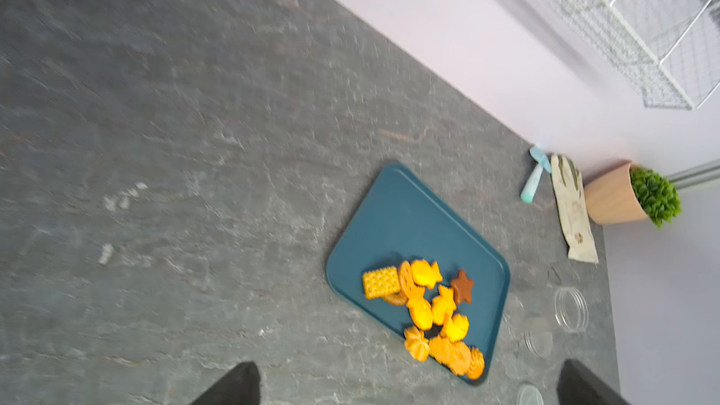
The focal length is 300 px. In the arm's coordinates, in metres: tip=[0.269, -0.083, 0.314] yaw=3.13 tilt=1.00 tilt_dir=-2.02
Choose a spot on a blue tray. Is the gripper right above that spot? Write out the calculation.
Blue tray: pixel (405, 225)
Spot straight below the gripper: (251, 354)
Gap right in the image ~ 0.189 m
Gap up in the image ~ 0.170 m
Image right, in the arm's axes = (cos(yaw), sin(yaw)) = (cos(3.13), sin(3.13)) = (-1.000, 0.012)
Image up, in the arm's axes = (-sin(yaw), cos(yaw)) = (-0.012, -1.000)
Move = gap right * image right + gap up * image up = 0.189 * (-1.000, 0.012) + 0.170 * (-0.012, -1.000) = (-0.191, -0.168) m
Goal = tip + move = (0.269, -0.083) + (-0.191, -0.168) = (0.078, -0.251) m
Distance to move = sqrt((-0.191)**2 + (-0.168)**2) = 0.254 m
Lined up (within 0.02 m)? 0.254 >= 0.02, so no
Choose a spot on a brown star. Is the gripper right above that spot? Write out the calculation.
Brown star: pixel (461, 285)
Spot straight below the gripper: (251, 354)
Gap right in the image ~ 0.286 m
Gap up in the image ~ 0.091 m
Image right, in the arm's axes = (cos(yaw), sin(yaw)) = (cos(3.13), sin(3.13)) = (-1.000, 0.012)
Image up, in the arm's axes = (-sin(yaw), cos(yaw)) = (-0.012, -1.000)
Move = gap right * image right + gap up * image up = 0.286 * (-1.000, 0.012) + 0.091 * (-0.012, -1.000) = (-0.287, -0.088) m
Goal = tip + move = (0.269, -0.083) + (-0.287, -0.088) = (-0.018, -0.171) m
Distance to move = sqrt((-0.287)**2 + (-0.088)**2) = 0.300 m
Lined up (within 0.02 m)? 0.300 >= 0.02, so no
